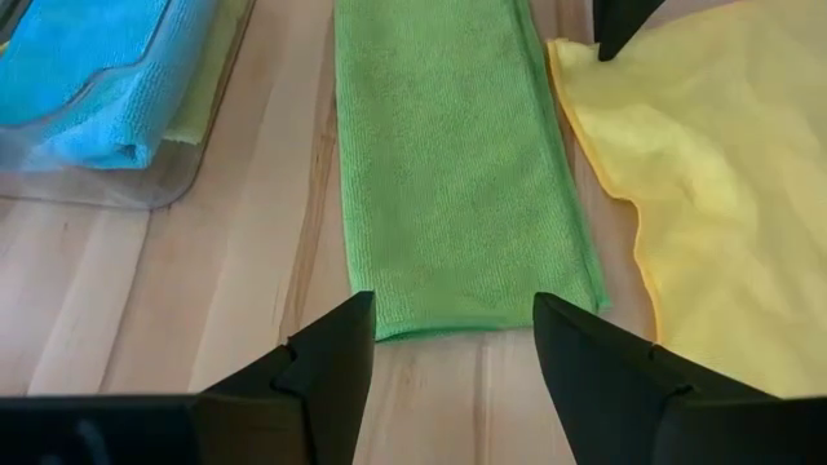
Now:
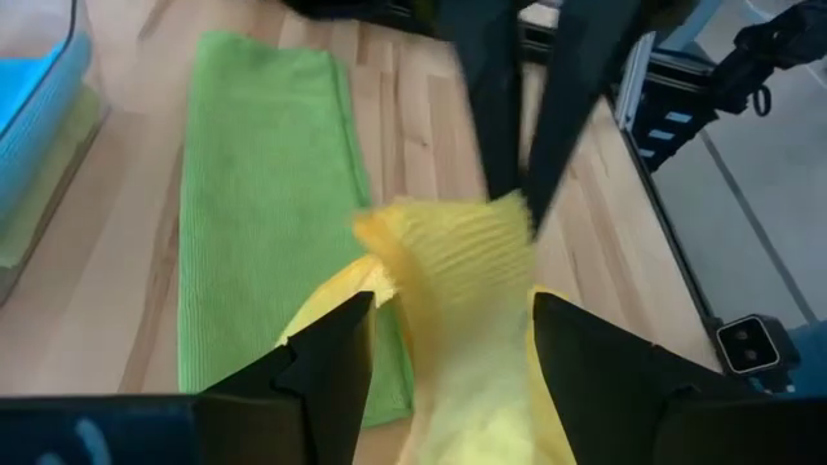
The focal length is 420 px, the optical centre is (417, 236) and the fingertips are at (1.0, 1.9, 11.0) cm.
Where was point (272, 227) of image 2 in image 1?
[431, 100]
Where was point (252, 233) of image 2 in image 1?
[411, 106]
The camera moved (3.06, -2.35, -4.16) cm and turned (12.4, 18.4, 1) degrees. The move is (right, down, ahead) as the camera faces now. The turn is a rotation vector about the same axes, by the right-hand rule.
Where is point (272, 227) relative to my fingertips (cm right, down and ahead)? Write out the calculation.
Match in image 1: (431, 100)
Lens distortion: small
Without the rotation = (431, 100) rotated by (-12.4, -18.4, -1) degrees = (293, 193)
Disparity in y = 193 - 227 = -34 px
Pixels from centre = 193 - 236 = -43 px
Depth = (focal length · move down - pixels from centre · move ahead) / disparity = (420 · (-2.35) - (-43) · (-4.16)) / (-34) = (-987 - 178.88) / (-34) = -1165.88 / (-34) = 34.3 cm
Right of the camera = (x - centre x) · depth / focal length = (272 - 417) · 34.3 / 420 = -11.8 cm
Down from the camera = (y - centre y) · depth / focal length = (227 - 236) · 34.3 / 420 = -0.7 cm
Offset = (right, down, depth) - fingertips = (-11.8, -0.7, 34.3) - (1.0, 1.9, 11.0) = (-12.8, -2.6, 23.3) cm
Between the fingers? no
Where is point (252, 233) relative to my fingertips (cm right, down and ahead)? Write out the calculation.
Match in image 1: (411, 106)
Lens distortion: small
Without the rotation = (411, 106) rotated by (-12.4, -18.4, -1) degrees = (272, 198)
Disparity in y = 198 - 233 = -35 px
Pixels from centre = 198 - 236 = -38 px
Depth = (focal length · move down - pixels from centre · move ahead) / disparity = (420 · (-2.35) - (-38) · (-4.16)) / (-35) = (-987 - 158.08) / (-35) = -1145.08 / (-35) = 32.7 cm
Right of the camera = (x - centre x) · depth / focal length = (252 - 417) · 32.7 / 420 = -12.8 cm
Down from the camera = (y - centre y) · depth / focal length = (233 - 236) · 32.7 / 420 = -0.2 cm
Offset = (right, down, depth) - fingertips = (-12.8, -0.2, 32.7) - (1.0, 1.9, 11.0) = (-13.8, -2.1, 21.7) cm
Between the fingers? no
